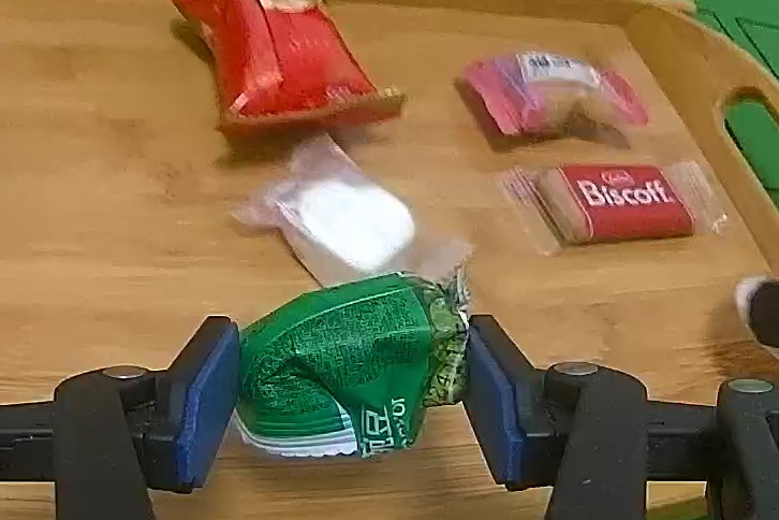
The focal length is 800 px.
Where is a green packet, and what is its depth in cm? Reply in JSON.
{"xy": [350, 378], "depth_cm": 14.4}
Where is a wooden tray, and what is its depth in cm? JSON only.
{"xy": [60, 153], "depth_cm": 25.2}
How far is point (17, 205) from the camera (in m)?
0.232
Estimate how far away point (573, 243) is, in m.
0.262
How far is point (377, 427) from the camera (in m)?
0.146
